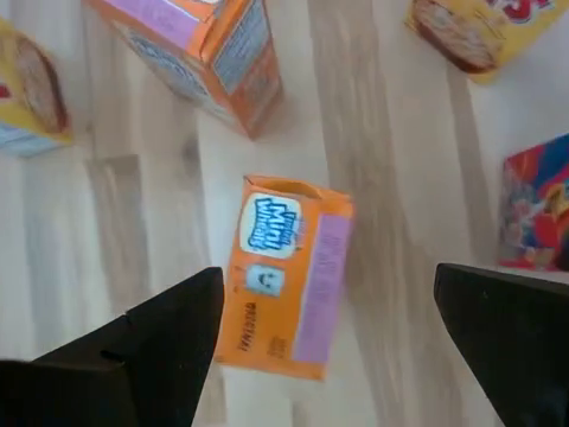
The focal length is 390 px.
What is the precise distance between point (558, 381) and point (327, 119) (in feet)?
0.726

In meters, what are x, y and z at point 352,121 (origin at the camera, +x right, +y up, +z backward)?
(0.047, 0.063, -0.262)

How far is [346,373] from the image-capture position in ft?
0.822

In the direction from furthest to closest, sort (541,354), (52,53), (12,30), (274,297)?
(52,53)
(12,30)
(274,297)
(541,354)

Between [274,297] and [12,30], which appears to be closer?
[274,297]

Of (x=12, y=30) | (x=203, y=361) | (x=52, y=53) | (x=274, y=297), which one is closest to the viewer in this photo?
(x=203, y=361)

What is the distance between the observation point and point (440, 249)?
0.253 m

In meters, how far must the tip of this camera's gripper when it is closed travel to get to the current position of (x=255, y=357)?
0.045

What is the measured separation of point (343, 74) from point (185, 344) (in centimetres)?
23.0

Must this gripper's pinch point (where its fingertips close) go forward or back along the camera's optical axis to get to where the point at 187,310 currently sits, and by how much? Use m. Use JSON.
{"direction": "back", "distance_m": 0.027}

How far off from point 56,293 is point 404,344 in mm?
238

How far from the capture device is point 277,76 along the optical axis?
9.06 inches

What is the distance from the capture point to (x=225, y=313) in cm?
13.5

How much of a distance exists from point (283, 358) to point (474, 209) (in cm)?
18.3

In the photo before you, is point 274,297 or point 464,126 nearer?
point 274,297

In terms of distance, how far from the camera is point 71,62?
0.277 metres

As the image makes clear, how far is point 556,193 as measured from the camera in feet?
0.649

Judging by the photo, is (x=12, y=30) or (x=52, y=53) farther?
(x=52, y=53)

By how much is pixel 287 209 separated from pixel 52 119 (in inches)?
8.15

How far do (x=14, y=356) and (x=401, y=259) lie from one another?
270mm

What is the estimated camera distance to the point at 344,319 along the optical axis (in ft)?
0.831

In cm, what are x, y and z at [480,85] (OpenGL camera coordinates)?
(13.4, 8.7, -25.8)

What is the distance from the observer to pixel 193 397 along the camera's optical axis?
0.278 feet

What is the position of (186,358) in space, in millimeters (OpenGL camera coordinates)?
(-21, -31, -81)

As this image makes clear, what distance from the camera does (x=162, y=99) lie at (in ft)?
0.889

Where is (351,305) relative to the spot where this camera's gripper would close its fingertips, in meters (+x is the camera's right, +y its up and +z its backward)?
(0.032, -0.041, -0.145)

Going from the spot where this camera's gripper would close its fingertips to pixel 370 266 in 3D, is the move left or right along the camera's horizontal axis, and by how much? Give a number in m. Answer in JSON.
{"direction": "right", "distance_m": 0.045}
